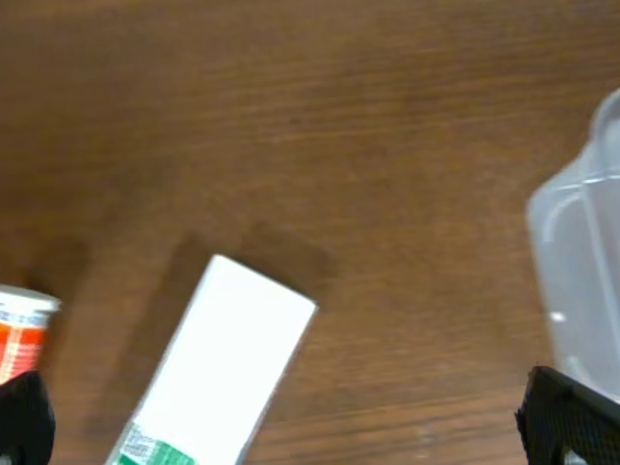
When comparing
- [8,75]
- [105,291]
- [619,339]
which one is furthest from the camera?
[8,75]

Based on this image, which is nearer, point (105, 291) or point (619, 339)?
point (619, 339)

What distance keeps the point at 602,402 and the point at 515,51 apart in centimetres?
23.4

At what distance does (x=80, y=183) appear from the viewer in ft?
0.913

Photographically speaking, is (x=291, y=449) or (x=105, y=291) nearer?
(x=291, y=449)

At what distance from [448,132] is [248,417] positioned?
6.91 inches

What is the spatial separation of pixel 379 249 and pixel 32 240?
197 millimetres

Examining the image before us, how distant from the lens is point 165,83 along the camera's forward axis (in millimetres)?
284

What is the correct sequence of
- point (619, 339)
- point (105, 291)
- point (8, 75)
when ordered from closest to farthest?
1. point (619, 339)
2. point (105, 291)
3. point (8, 75)

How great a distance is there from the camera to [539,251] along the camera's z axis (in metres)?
0.245

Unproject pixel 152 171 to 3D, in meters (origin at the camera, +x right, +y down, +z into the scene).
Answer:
(-0.090, -0.035, 0.275)

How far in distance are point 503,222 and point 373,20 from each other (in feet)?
0.443

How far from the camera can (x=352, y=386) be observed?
24.3 cm

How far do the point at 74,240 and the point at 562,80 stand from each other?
28.1 cm

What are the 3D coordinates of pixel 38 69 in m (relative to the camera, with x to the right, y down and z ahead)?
(-0.170, -0.102, 0.295)

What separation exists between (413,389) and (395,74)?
0.167 m

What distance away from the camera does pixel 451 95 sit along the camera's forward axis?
0.266 meters

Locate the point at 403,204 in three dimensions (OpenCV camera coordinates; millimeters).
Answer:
(49, -15, 258)

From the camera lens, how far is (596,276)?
0.240 meters

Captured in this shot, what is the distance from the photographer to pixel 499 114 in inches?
10.25

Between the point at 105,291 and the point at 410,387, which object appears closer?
the point at 410,387

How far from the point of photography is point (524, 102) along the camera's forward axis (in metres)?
0.260

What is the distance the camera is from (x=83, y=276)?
0.268m
